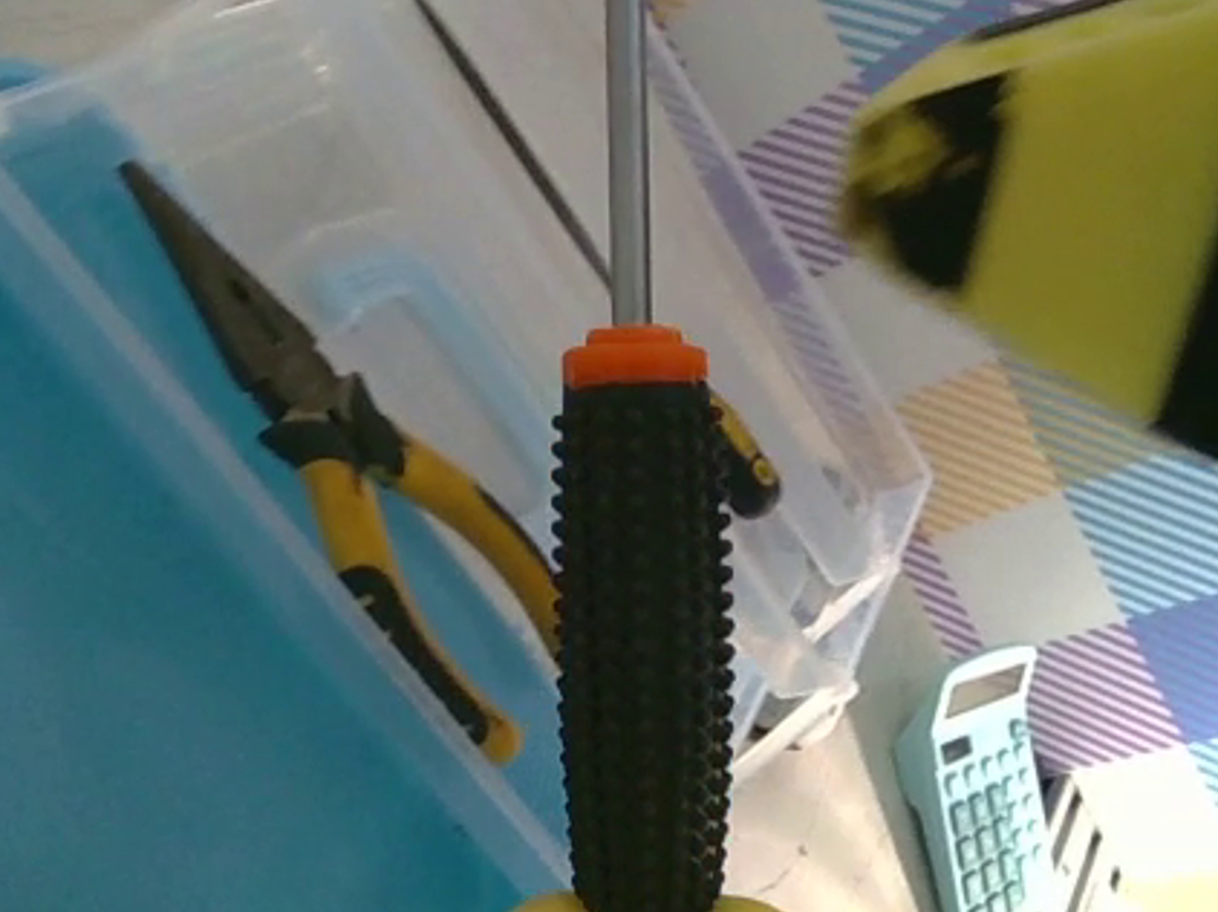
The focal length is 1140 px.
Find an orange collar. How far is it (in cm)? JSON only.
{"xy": [636, 359], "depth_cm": 8.2}
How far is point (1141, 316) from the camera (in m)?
0.15
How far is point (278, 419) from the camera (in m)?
0.26
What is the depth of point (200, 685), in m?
0.31
